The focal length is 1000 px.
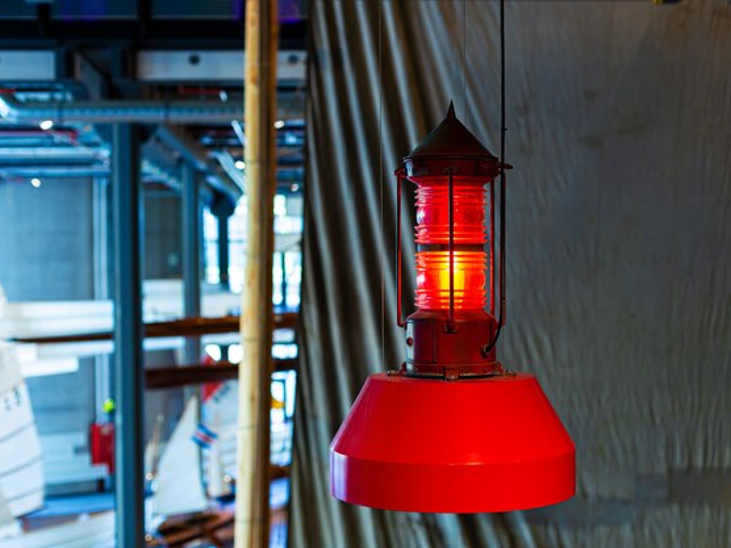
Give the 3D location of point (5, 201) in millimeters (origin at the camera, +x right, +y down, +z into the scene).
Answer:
(-4705, -946, 13144)

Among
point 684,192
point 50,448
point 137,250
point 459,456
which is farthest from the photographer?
point 50,448

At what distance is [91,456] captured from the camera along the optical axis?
45.1 ft

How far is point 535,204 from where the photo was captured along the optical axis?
244 cm

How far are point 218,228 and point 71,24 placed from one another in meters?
10.8

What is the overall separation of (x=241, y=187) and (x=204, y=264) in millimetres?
1664

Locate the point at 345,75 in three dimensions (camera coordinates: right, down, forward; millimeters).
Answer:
(-51, -502, 2530)

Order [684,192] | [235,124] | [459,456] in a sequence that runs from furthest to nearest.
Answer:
[235,124]
[684,192]
[459,456]

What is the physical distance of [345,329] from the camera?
249cm

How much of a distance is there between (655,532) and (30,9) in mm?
4347

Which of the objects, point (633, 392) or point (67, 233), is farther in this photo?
point (67, 233)

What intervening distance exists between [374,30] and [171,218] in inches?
515

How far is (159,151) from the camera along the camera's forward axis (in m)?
10.4

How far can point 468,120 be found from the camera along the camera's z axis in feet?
8.07

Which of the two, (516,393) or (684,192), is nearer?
(516,393)

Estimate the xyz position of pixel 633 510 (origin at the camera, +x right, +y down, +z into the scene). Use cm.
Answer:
(64, 57, 240)

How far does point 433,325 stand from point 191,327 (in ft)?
20.3

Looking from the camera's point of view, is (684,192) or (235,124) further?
(235,124)

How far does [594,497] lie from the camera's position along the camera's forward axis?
2.40 meters

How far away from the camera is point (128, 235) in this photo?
6.30 meters

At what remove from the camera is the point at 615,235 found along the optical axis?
7.97ft

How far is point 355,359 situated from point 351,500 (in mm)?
1423

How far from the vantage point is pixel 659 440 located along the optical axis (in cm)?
241
